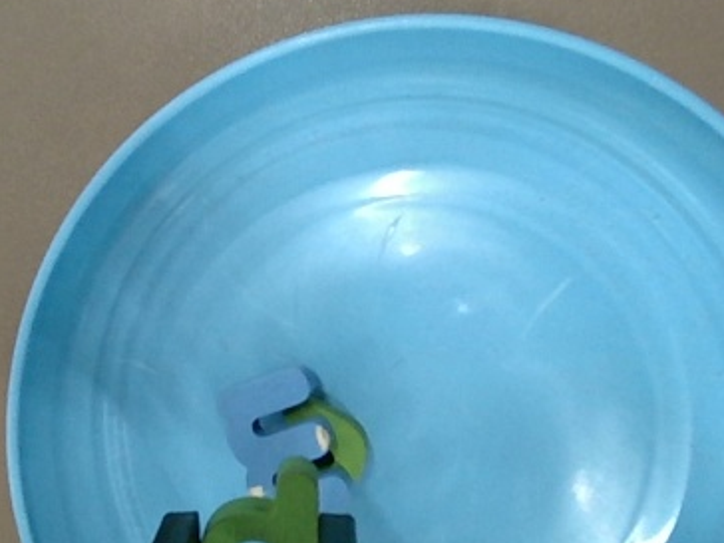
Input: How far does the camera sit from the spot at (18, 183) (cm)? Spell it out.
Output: twenty-one centimetres
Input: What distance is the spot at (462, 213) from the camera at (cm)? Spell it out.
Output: twenty centimetres
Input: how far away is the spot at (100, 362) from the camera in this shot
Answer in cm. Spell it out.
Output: twenty centimetres
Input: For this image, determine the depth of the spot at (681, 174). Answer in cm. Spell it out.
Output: eighteen centimetres
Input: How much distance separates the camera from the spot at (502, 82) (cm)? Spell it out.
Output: nineteen centimetres
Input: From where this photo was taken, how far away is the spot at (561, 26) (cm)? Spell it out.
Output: twenty centimetres
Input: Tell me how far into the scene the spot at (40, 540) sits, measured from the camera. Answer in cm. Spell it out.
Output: nineteen centimetres
